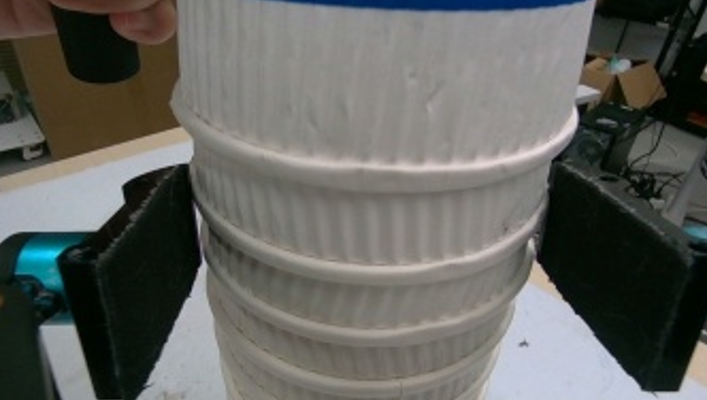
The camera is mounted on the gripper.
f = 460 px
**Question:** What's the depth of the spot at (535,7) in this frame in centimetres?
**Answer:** 6.5

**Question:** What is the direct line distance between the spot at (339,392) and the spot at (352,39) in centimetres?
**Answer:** 7.1

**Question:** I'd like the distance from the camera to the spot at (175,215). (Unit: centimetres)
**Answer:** 9.5

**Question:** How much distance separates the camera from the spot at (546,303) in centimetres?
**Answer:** 45.0

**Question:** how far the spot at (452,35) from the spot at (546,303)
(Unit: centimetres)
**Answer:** 44.0

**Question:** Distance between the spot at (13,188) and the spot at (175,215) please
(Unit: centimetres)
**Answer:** 62.0

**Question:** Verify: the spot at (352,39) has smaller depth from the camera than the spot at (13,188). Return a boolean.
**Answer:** true

